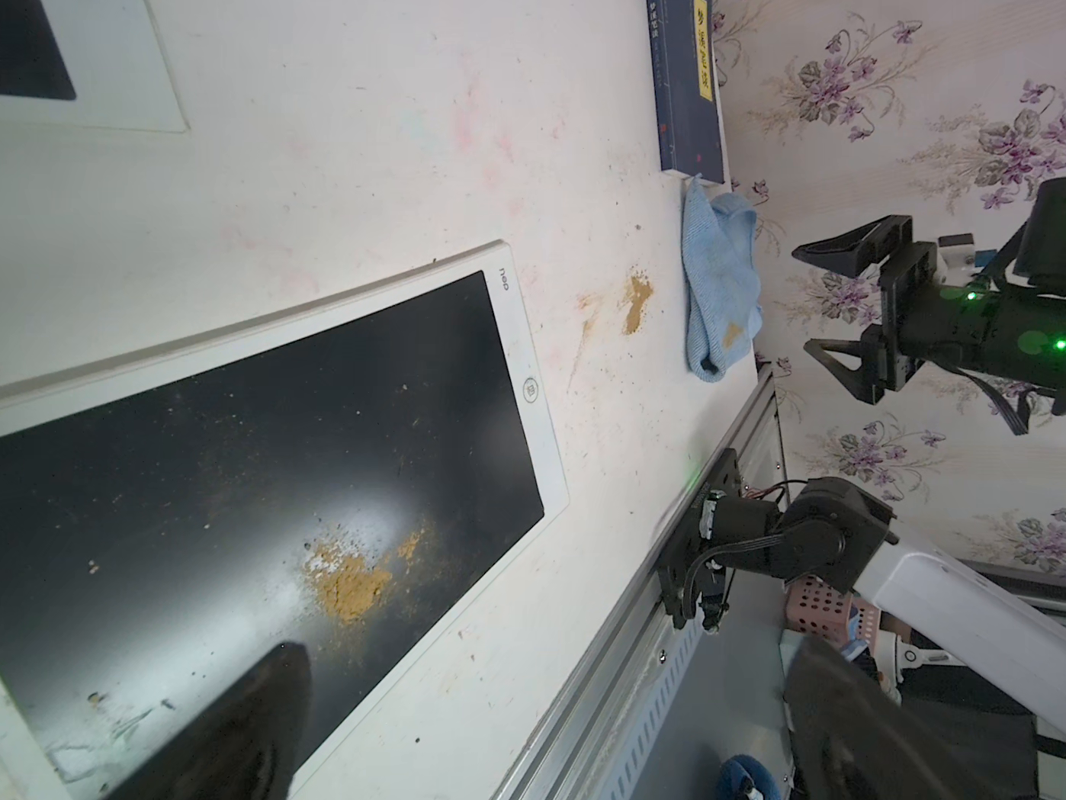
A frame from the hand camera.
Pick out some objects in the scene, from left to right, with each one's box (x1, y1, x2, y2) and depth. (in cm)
1. brown powder pile: [304, 543, 392, 624], 20.7 cm
2. brown powder pile: [622, 271, 654, 335], 42.0 cm
3. blue cloth: [681, 178, 763, 382], 50.3 cm

